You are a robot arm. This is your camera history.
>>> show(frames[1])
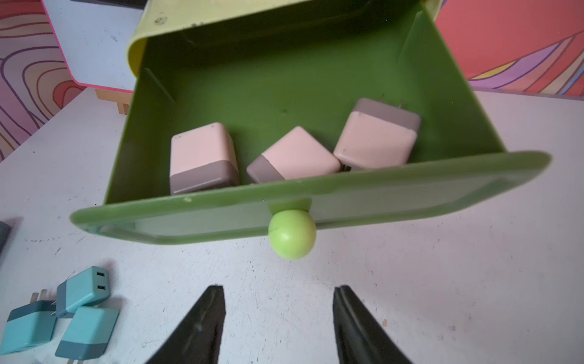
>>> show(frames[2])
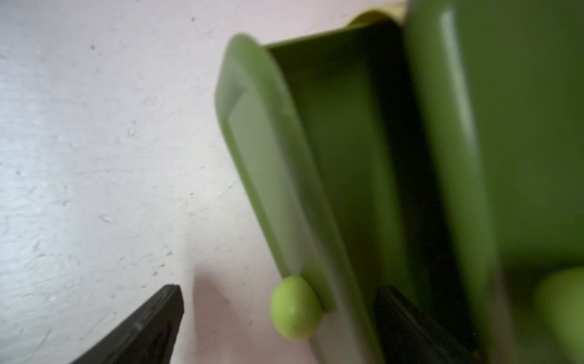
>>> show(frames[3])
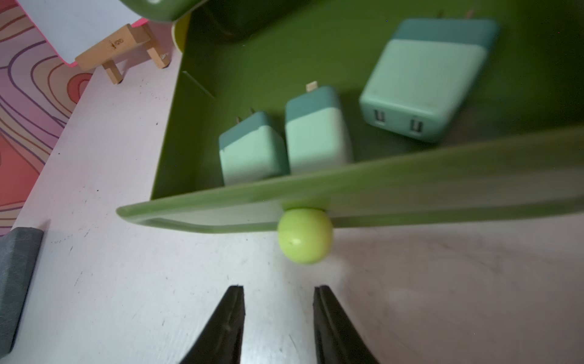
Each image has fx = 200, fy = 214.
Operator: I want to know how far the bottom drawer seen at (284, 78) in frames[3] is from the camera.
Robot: It's 14.0 cm away.
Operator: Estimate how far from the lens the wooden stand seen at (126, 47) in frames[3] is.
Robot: Depth: 28.1 cm.
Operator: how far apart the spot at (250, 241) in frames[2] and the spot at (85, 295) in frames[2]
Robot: Straight line: 8.0 cm.
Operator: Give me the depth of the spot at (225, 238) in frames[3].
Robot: Depth: 15.5 cm.
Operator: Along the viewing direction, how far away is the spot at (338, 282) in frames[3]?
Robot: Maybe 11.1 cm.
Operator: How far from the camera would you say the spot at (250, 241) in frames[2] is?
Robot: Approximately 12.7 cm.
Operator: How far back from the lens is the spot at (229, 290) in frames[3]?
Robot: The spot at (229, 290) in frames[3] sits about 8.7 cm away.
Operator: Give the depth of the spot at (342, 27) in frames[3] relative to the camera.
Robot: Approximately 12.9 cm.
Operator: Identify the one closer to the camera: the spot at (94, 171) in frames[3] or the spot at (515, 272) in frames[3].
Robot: The spot at (515, 272) in frames[3], I think.
